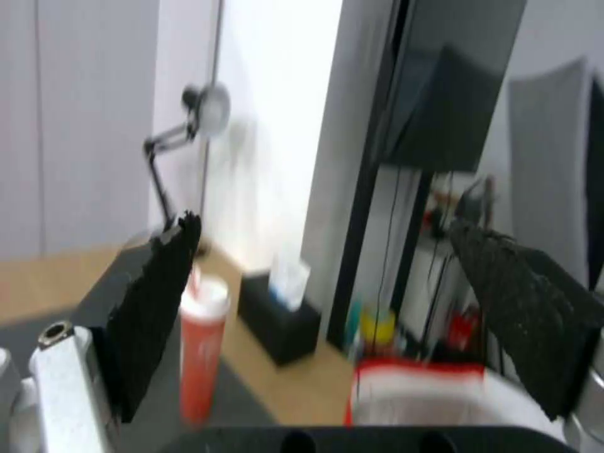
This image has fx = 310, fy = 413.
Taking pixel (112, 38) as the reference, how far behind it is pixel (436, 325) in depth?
79.8 cm
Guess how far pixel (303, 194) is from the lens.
89.8 cm
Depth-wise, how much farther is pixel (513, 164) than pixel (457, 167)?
49.9 cm
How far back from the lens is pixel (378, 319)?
103.2 cm
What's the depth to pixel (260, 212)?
102.4 cm
